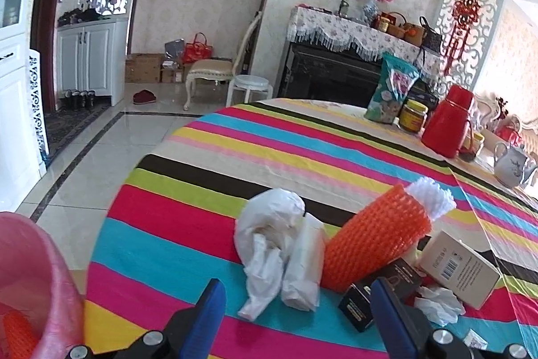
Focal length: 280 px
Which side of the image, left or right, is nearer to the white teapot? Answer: right
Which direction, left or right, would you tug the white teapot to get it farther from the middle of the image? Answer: right
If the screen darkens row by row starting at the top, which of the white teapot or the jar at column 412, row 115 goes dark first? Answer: the jar
